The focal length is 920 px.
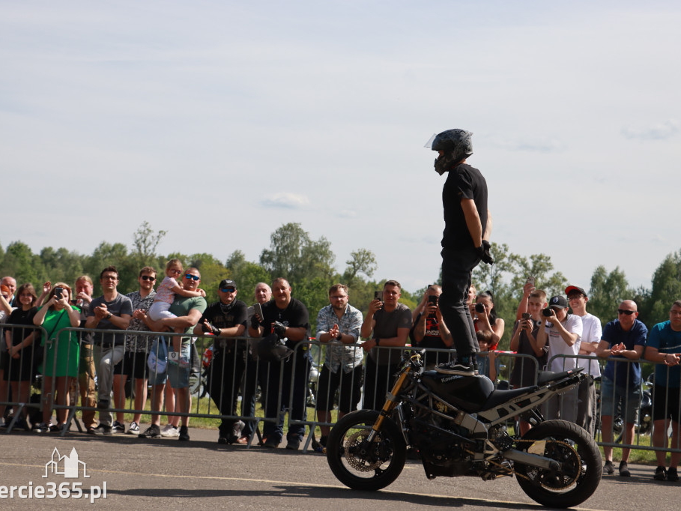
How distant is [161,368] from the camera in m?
11.4

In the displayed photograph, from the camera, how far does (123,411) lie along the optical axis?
444 inches

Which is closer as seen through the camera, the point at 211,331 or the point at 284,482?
the point at 284,482

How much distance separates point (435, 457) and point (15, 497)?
125 inches

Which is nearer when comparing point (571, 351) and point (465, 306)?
point (465, 306)

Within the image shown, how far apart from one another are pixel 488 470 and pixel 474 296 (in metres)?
3.87

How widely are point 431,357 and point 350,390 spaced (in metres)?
1.10

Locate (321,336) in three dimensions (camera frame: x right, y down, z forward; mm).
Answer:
(-227, 976, 11107)

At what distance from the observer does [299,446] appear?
10.8 m

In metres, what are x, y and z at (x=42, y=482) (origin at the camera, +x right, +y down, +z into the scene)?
(-2.34, 1.78, 7.16)

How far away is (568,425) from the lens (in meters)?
7.08

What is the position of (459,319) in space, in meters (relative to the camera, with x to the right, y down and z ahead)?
(0.94, 0.50, 7.23)

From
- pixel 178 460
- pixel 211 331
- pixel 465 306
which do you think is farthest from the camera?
pixel 211 331

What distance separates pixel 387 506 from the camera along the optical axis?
263 inches

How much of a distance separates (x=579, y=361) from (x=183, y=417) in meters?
4.75

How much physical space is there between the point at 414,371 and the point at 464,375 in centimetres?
43

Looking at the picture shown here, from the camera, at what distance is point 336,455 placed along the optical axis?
24.8 ft

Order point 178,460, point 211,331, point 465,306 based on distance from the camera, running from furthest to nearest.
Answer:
point 211,331
point 178,460
point 465,306

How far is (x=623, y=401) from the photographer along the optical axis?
10597mm

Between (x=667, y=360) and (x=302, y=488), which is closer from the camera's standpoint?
(x=302, y=488)

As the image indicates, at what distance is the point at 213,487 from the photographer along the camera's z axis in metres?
7.33

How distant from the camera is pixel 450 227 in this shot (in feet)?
24.4

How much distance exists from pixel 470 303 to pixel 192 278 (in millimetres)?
3601
